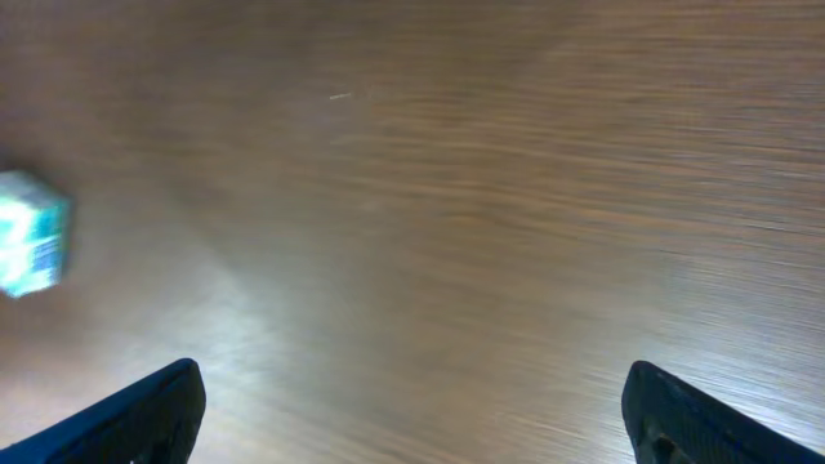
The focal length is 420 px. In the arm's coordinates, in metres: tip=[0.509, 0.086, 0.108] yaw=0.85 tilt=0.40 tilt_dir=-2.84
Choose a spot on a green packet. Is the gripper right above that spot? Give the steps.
Green packet: at (32, 205)
Spot straight below the gripper: (490, 255)
Error right in the picture ≈ -0.308 m
Error up in the picture ≈ 0.007 m
Picture right, in the arm's axes = (cos(yaw), sin(yaw)) = (cos(0.85), sin(0.85)) = (0.660, 0.751)
Picture up, in the arm's axes = (-sin(yaw), cos(yaw)) = (-0.751, 0.660)
Move = error right × picture right + error up × picture up = -0.308 × (0.660, 0.751) + 0.007 × (-0.751, 0.660) = (-0.209, -0.227) m
New position = tip + move = (0.509, 0.086) + (-0.209, -0.227) = (0.300, -0.141) m
Distance to move = √((-0.209)² + (-0.227)²) = 0.309 m
Lined up (within 0.02 m)? 0.309 ≥ 0.02, so no
